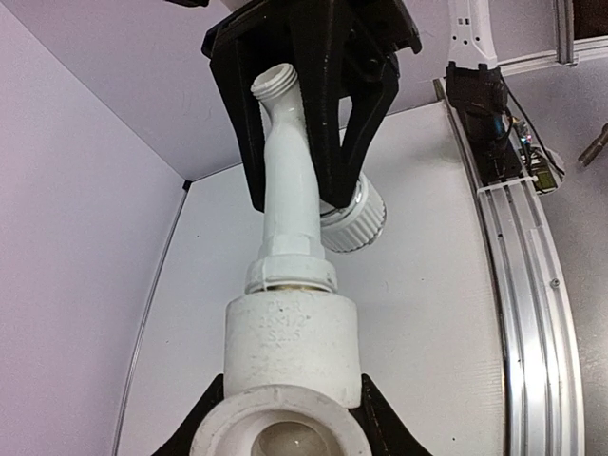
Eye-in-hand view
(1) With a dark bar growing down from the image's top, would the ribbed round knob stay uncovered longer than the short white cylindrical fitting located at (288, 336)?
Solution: No.
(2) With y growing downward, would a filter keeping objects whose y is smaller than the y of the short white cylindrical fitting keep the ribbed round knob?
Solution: Yes.
